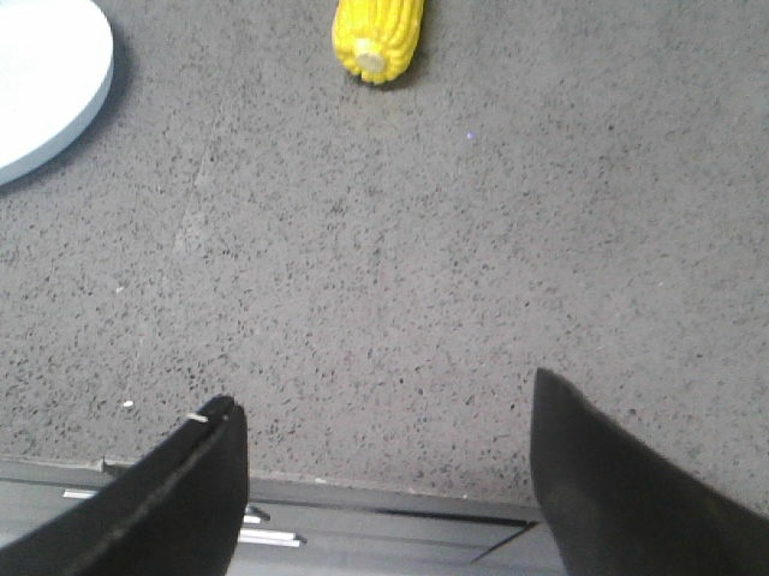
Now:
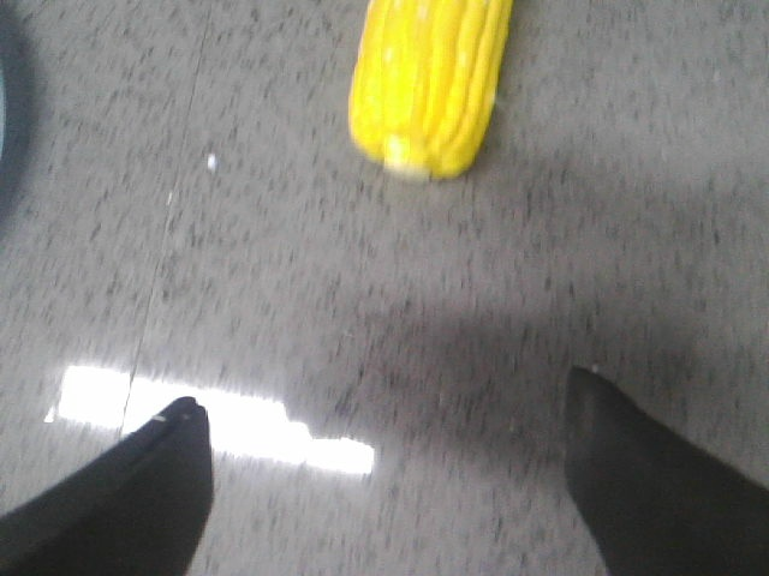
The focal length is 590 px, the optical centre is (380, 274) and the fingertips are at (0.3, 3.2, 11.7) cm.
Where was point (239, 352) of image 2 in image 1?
[263, 185]
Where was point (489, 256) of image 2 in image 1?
[429, 125]
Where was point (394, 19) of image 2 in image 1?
out of view
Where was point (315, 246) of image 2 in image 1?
[313, 128]
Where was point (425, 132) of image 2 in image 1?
[377, 28]
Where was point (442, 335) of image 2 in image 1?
[403, 166]
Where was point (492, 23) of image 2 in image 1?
out of view
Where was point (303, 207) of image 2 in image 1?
[305, 109]
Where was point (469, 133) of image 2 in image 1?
[404, 34]
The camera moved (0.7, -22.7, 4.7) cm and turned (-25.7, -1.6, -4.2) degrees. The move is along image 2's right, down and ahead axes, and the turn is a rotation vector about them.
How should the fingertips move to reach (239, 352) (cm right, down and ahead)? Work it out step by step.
In image 1: (263, 185)
Lens distortion: small
Corrected for the turn = (263, 185) rotated by (25.7, 1.6, 4.2) degrees = (278, -137)
Parallax in y = -137 - 352 = -489 px
Pixels from centre = -137 - 274 = -411 px
Depth = (focal length · move down - pixels from centre · move ahead) / parallax = (590 · (-22.7) - (-411) · 4.7) / (-489) = (-13393 - (-1931.7)) / (-489) = -11461.3 / (-489) = 23.4 cm
Right of the camera = (x - centre x) · depth / focal length = (239 - 380) · 23.4 / 590 = -5.6 cm
Down from the camera = (y - centre y) · depth / focal length = (352 - 274) · 23.4 / 590 = 3.1 cm
Offset = (right, down, depth) - fingertips = (-5.6, 3.1, 23.4) - (0.3, 3.2, 11.7) = (-5.9, -0.1, 11.7) cm
Is that point where the fingertips would close? no
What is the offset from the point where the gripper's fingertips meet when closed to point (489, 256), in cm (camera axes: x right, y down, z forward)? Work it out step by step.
In image 1: (429, 125)
Lens distortion: small
Corrected for the turn = (429, 125) rotated by (25.7, 1.6, 4.2) degrees = (486, -213)
Parallax in y = -213 - 256 = -469 px
Pixels from centre = -213 - 274 = -487 px
Depth = (focal length · move down - pixels from centre · move ahead) / parallax = (590 · (-22.7) - (-487) · 4.7) / (-469) = (-13393 - (-2288.9)) / (-469) = -11104.1 / (-469) = 23.7 cm
Right of the camera = (x - centre x) · depth / focal length = (489 - 380) · 23.7 / 590 = 4.4 cm
Down from the camera = (y - centre y) · depth / focal length = (256 - 274) · 23.7 / 590 = -0.7 cm
Offset = (right, down, depth) - fingertips = (4.4, -0.7, 23.7) - (0.3, 3.2, 11.7) = (4.1, -3.9, 12.0) cm
Is that point where the fingertips would close? no
